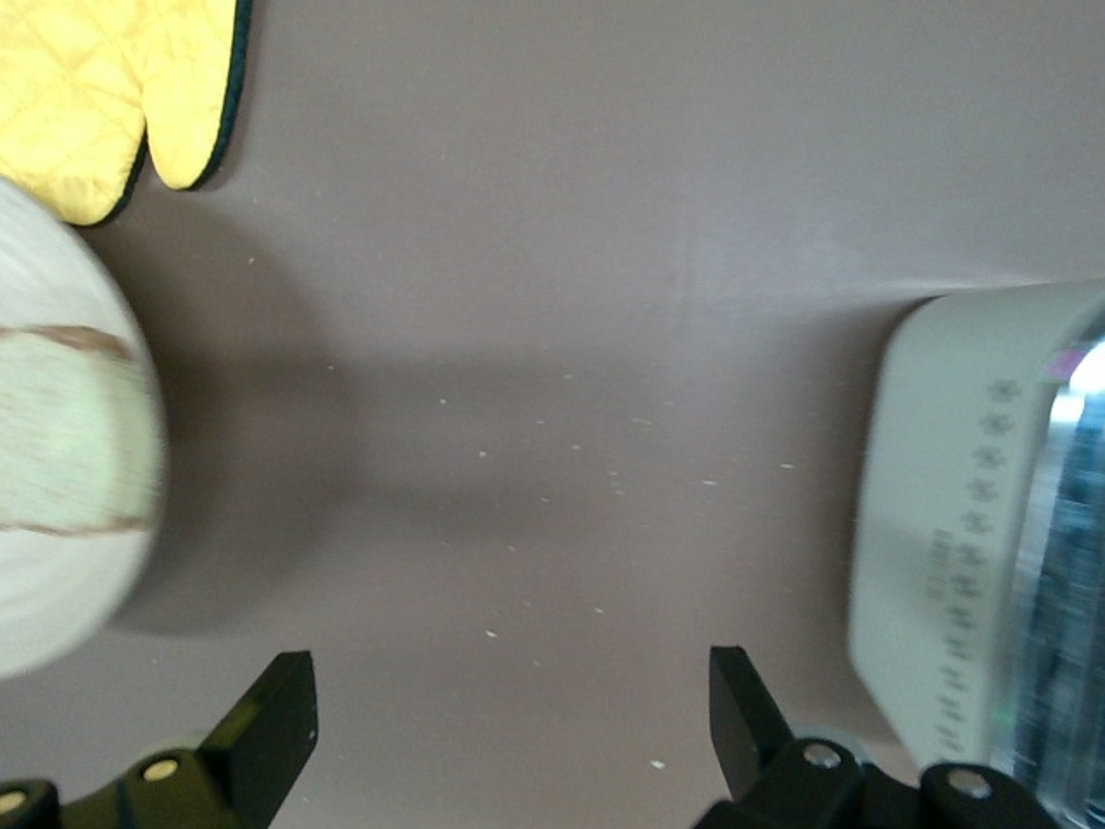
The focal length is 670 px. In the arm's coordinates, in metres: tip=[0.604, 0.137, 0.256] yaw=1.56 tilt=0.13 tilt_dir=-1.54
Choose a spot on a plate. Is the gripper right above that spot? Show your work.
Plate: pixel (63, 582)
Spot straight below the gripper: (588, 462)
Error right in the image ≈ -0.357 m
Error up in the image ≈ -0.083 m
Image right, in the arm's axes = (cos(yaw), sin(yaw)) = (cos(1.56), sin(1.56)) = (0.011, 1.000)
Image up, in the arm's axes = (-sin(yaw), cos(yaw)) = (-1.000, 0.011)
Move = error right * image right + error up * image up = -0.357 * (0.011, 1.000) + (-0.083) * (-1.000, 0.011) = (0.079, -0.358) m
Goal = tip + move = (0.604, 0.137) + (0.079, -0.358) = (0.683, -0.221) m
Length of the move = sqrt(0.079^2 + (-0.358)^2) = 0.367 m
Lined up (within 0.02 m)? 0.367 >= 0.02, so no
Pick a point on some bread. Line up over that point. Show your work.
Bread: pixel (78, 406)
Spot straight below the gripper: (588, 462)
Error right in the image ≈ -0.332 m
Error up in the image ≈ 0.037 m
Image right, in the arm's axes = (cos(yaw), sin(yaw)) = (cos(1.56), sin(1.56)) = (0.011, 1.000)
Image up, in the arm's axes = (-sin(yaw), cos(yaw)) = (-1.000, 0.011)
Move = error right * image right + error up * image up = -0.332 * (0.011, 1.000) + 0.037 * (-1.000, 0.011) = (-0.041, -0.332) m
Goal = tip + move = (0.604, 0.137) + (-0.041, -0.332) = (0.563, -0.195) m
Length of the move = sqrt((-0.041)^2 + (-0.332)^2) = 0.335 m
Lined up already (within 0.02 m)? 0.335 >= 0.02, so no
